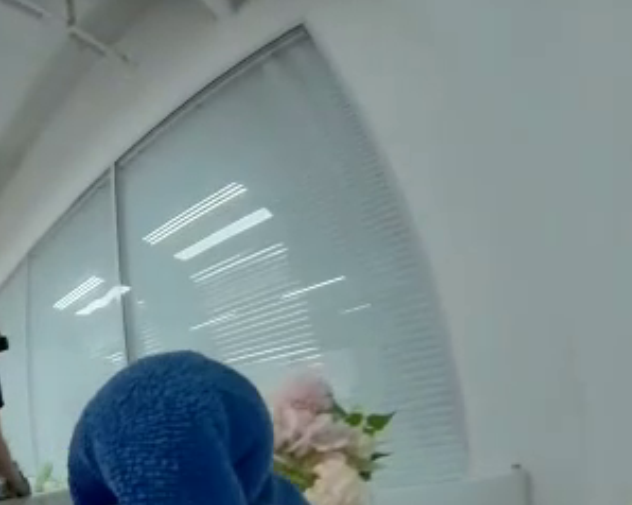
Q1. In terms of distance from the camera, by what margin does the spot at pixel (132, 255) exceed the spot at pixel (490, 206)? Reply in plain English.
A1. The spot at pixel (132, 255) is farther by 17.7 inches.

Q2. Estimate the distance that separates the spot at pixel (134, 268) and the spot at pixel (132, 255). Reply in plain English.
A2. roughly 2.7 inches

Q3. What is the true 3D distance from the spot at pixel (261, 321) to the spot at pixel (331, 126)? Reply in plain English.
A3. Looks like 25.6 inches.

